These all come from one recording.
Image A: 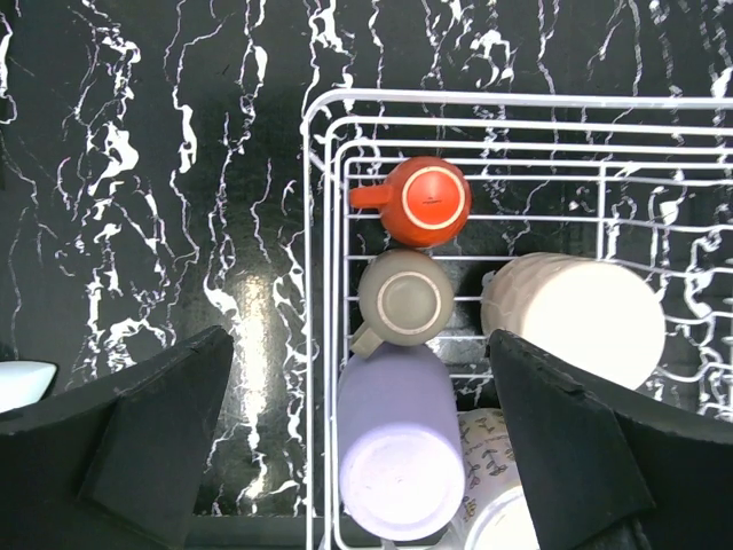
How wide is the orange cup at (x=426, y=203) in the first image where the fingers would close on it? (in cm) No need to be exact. 6
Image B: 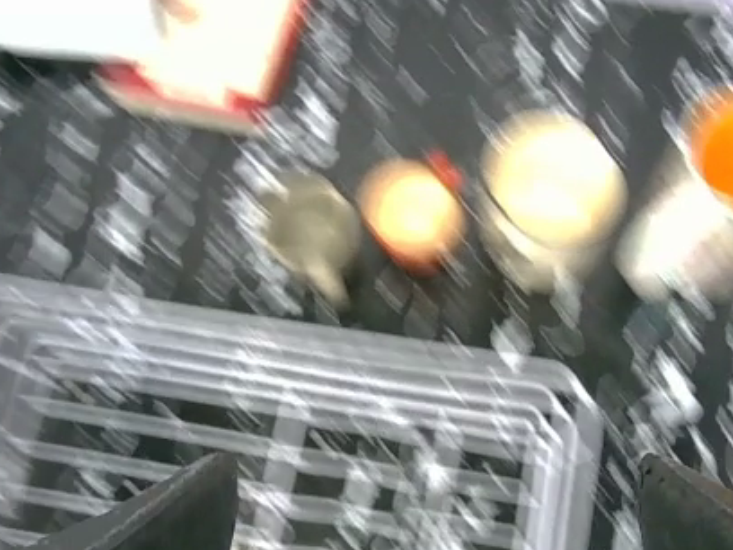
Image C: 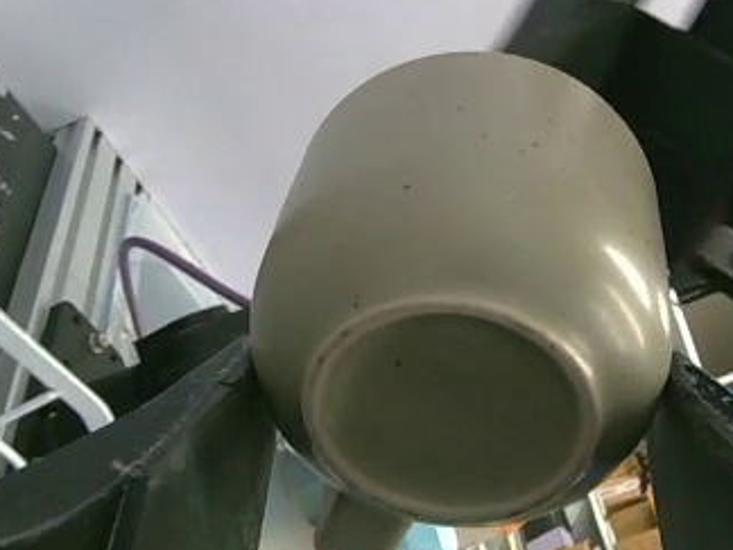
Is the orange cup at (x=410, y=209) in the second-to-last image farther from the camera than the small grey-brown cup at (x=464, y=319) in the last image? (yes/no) yes
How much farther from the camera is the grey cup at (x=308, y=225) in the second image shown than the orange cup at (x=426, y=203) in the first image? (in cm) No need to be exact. 24
